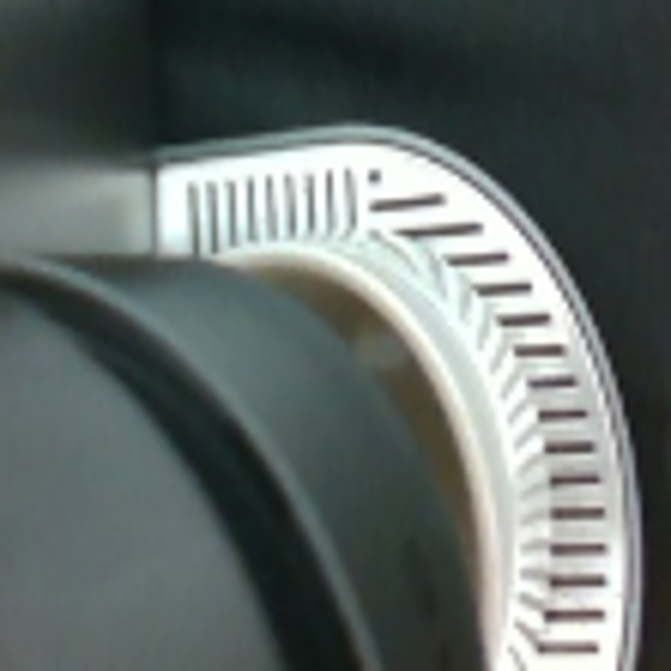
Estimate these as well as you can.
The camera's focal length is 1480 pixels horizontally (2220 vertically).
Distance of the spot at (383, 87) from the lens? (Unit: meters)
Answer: 0.426 meters
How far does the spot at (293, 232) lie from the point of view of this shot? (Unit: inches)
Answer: 16.2 inches
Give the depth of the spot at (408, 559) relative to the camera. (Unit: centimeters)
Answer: 19.6 centimeters
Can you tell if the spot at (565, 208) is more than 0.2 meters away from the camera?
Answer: yep
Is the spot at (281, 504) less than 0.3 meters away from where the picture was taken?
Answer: yep
